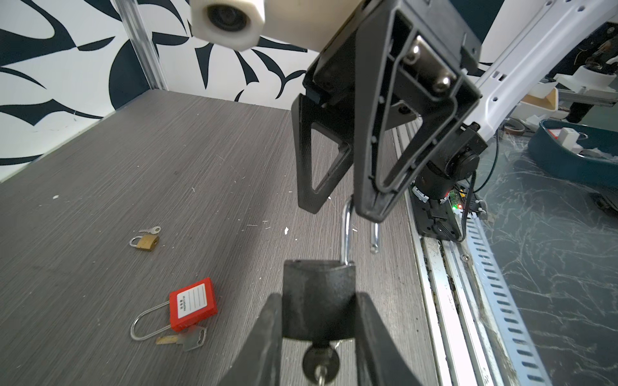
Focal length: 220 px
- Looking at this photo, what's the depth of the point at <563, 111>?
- roughly 0.638 m
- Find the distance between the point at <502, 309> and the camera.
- roughly 0.296 m
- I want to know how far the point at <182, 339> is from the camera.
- roughly 0.243 m
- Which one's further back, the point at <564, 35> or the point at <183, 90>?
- the point at <183, 90>
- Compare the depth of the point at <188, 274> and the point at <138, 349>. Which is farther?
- the point at <188, 274>
